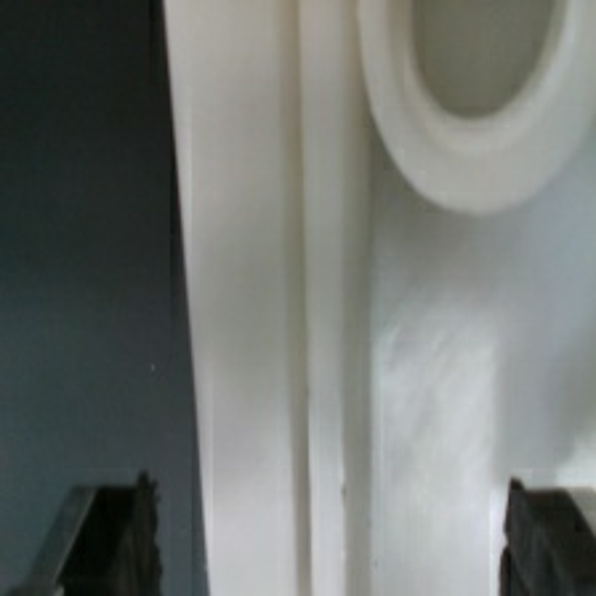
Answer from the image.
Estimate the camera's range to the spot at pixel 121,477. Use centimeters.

13.8 cm

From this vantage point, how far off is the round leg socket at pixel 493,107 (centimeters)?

8.0 cm

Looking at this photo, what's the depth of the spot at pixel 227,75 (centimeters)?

7.0 cm

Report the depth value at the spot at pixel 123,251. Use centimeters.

12.0 cm

